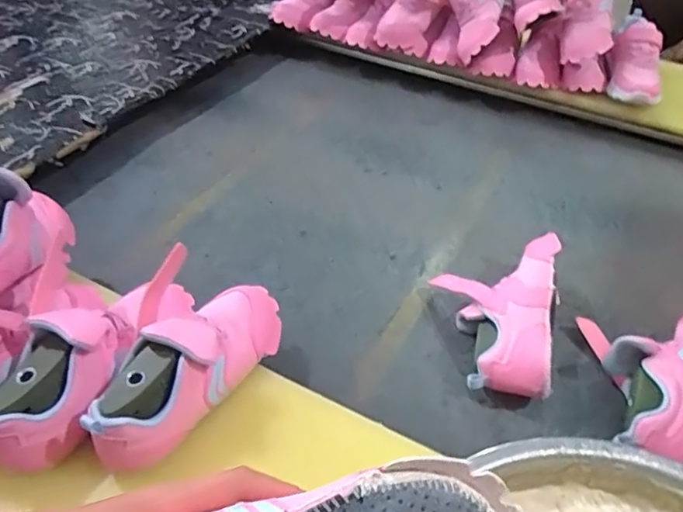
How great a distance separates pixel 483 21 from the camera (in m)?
1.039

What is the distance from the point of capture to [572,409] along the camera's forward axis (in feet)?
1.962

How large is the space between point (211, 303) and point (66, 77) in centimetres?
65.7

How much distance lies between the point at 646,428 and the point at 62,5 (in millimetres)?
1342

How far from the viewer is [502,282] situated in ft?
2.145

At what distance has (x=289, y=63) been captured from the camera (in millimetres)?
1185

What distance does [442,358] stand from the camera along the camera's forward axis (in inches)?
25.08

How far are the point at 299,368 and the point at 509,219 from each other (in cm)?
39.4

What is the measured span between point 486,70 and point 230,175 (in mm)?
525

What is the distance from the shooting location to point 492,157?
939 millimetres

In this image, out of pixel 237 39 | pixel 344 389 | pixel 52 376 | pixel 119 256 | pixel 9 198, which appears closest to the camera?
pixel 52 376

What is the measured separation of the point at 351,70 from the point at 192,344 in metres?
0.831

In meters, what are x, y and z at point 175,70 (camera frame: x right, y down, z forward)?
(-0.300, -0.335, 1.010)

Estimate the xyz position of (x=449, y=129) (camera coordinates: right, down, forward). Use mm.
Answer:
(195, -227, 1004)

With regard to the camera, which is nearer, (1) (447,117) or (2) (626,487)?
(2) (626,487)

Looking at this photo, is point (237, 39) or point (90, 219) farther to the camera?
point (237, 39)

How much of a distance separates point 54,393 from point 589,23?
1001mm

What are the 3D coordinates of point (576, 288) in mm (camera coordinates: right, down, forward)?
(304, 42, 723)

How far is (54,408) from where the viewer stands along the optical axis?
0.452 meters

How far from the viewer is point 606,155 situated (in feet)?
3.115

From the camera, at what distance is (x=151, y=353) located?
0.475m

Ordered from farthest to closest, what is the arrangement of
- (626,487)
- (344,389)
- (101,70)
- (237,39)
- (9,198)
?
1. (237,39)
2. (101,70)
3. (344,389)
4. (9,198)
5. (626,487)

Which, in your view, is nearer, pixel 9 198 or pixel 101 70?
pixel 9 198
